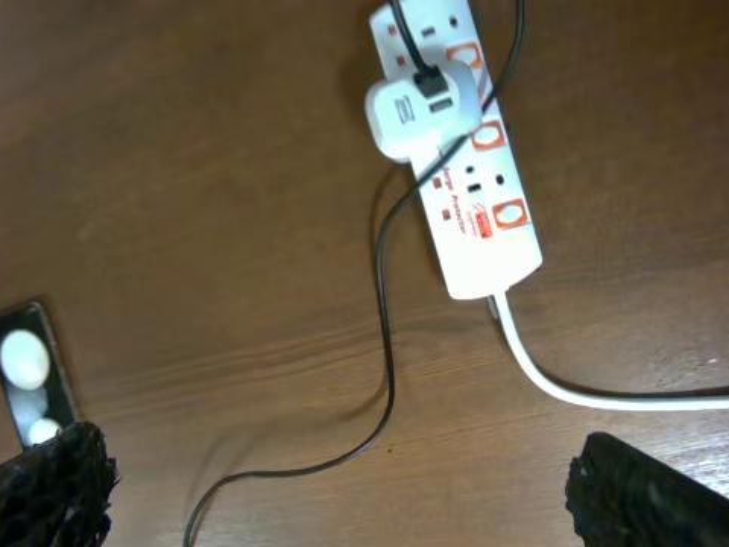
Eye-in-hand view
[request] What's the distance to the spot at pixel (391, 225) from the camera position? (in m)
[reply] 0.370 m
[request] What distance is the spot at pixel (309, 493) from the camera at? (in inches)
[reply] 15.7 in
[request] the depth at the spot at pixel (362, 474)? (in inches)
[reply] 15.3 in
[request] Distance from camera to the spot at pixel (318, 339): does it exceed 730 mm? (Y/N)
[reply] N
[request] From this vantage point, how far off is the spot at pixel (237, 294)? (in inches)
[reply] 15.7 in
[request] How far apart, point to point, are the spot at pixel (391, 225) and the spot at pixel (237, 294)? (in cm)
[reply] 13.7 cm
